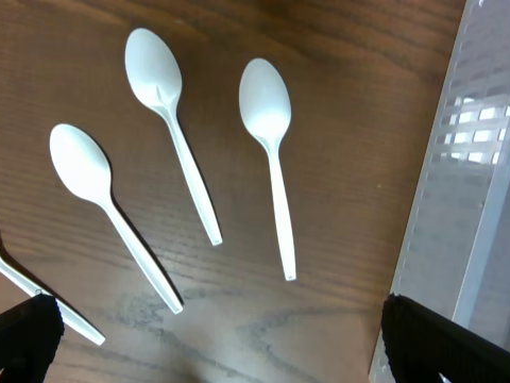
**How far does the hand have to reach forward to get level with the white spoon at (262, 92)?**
Close to 18.8 cm.

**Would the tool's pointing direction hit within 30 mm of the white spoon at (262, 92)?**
no

